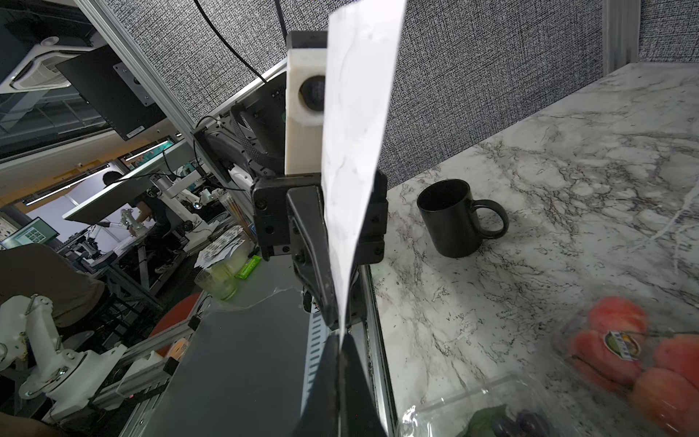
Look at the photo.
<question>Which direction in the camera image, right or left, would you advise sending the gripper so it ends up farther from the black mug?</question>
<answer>left</answer>
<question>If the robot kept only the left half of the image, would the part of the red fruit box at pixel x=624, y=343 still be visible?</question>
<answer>no</answer>
